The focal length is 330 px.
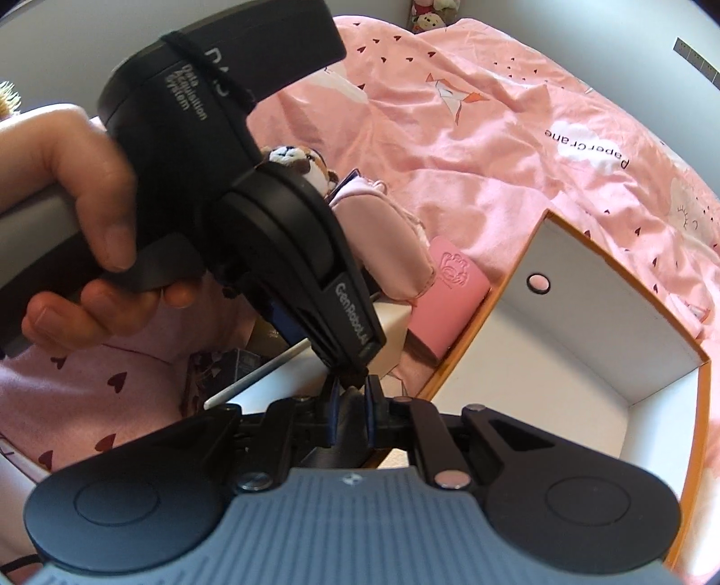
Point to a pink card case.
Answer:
[447, 297]

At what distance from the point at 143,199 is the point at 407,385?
22.2 centimetres

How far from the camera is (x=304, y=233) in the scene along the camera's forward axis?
8.9cm

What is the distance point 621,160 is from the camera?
408 mm

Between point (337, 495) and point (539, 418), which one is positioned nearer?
point (337, 495)

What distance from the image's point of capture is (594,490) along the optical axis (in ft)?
0.136

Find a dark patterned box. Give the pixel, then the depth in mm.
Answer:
(224, 369), 219 mm

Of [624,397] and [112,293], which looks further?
[624,397]

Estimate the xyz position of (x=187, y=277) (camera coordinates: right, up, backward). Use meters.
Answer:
(-0.064, 0.010, -0.120)

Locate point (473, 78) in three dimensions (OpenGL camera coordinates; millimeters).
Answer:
(211, 396, -468)

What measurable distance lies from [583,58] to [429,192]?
1.721 metres

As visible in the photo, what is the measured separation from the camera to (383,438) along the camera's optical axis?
9.2 centimetres

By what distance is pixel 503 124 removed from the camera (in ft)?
1.402

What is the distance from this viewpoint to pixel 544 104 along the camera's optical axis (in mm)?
492

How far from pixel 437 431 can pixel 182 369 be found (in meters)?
0.206

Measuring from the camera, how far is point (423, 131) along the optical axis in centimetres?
39.2

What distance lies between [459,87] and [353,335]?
51.4 centimetres

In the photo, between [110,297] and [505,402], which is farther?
[505,402]

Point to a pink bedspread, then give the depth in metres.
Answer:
(495, 135), 0.403 metres

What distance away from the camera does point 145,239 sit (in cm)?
9.7
